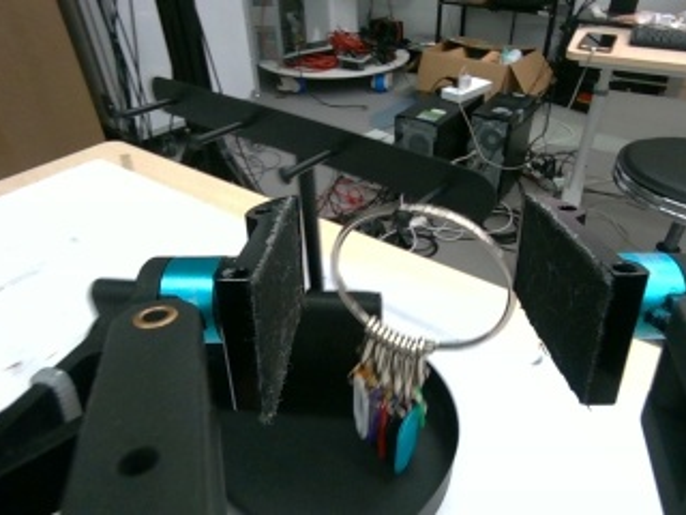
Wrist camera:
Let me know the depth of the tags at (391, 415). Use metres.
It's about 0.27 meters away.
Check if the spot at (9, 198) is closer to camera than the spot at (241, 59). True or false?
True.
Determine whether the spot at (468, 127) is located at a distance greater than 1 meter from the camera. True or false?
True.
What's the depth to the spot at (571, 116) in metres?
2.39 meters or so.
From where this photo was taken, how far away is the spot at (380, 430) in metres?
Looks like 0.28 meters.
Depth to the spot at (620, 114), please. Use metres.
It's 1.53 meters away.
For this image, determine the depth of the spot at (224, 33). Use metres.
The depth is 2.31 meters.
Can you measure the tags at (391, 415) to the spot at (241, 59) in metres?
My estimate is 2.48 meters.
